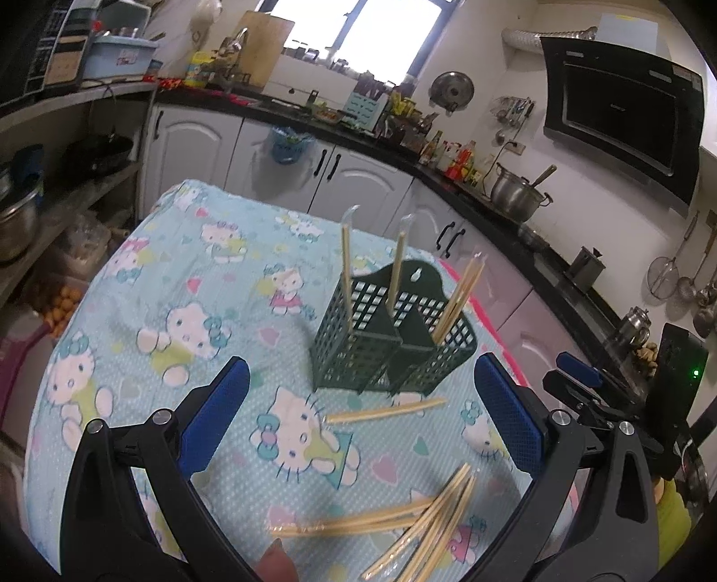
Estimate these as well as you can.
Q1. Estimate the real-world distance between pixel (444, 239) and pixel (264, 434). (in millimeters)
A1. It's about 914 millimeters.

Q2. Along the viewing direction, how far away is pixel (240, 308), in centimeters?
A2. Depth: 34.7 centimeters.

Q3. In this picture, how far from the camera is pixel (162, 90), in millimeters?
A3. 672 millimeters, roughly.

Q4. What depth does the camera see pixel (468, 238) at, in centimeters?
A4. 88.3 centimeters.

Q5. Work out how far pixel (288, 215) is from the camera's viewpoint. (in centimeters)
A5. I'd estimate 62.3 centimeters.

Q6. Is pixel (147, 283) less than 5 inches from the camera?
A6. No

